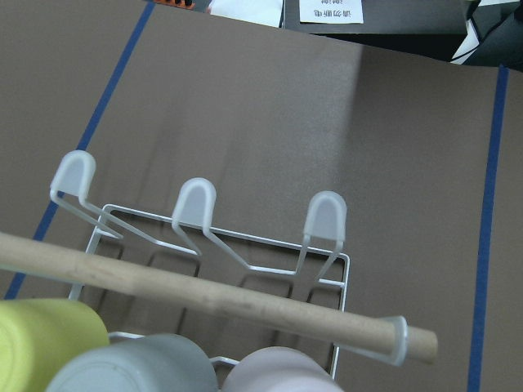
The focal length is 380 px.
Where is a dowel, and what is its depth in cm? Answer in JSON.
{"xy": [22, 255], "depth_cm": 17.0}
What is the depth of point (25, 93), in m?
0.41
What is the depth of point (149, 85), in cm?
40.6
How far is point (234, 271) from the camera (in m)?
0.34
